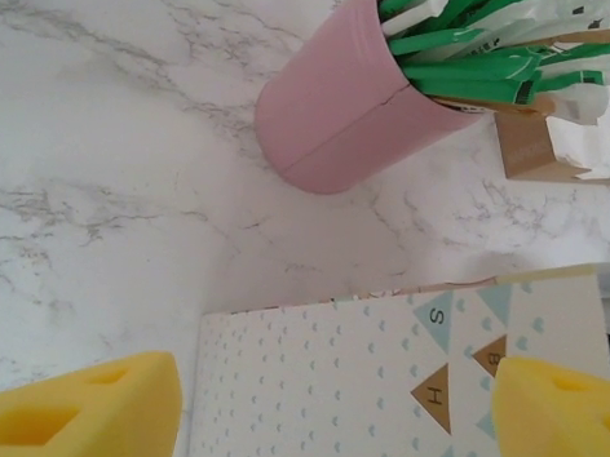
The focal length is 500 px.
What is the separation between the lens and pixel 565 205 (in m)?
0.533

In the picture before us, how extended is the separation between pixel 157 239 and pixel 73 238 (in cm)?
4.9

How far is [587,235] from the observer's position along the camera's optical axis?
0.541 metres

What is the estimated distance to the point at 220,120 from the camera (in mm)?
367

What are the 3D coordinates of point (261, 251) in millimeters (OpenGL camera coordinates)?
(-30, -16, -361)

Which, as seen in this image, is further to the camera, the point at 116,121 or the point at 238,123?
the point at 238,123

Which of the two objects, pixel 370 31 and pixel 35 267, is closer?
pixel 370 31

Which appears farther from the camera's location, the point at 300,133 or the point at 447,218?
the point at 447,218

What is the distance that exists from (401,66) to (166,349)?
0.218 meters

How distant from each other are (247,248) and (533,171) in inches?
11.60

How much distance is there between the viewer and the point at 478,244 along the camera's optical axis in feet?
1.512

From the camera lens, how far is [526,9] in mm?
199

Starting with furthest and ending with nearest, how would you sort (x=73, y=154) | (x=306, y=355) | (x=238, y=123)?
(x=238, y=123)
(x=73, y=154)
(x=306, y=355)

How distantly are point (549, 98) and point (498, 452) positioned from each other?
0.153 metres

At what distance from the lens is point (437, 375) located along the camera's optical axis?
13.5cm

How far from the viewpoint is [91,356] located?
0.982ft

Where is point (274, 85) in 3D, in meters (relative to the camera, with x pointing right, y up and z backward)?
(-0.021, 0.101, -0.359)

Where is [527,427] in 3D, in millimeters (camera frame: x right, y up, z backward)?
(35, -32, -78)

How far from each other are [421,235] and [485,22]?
23.8 centimetres

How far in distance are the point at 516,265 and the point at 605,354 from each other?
409 millimetres

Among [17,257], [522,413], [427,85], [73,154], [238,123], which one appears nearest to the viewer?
[522,413]

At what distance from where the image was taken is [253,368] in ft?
0.793

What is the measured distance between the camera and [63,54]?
12.83 inches
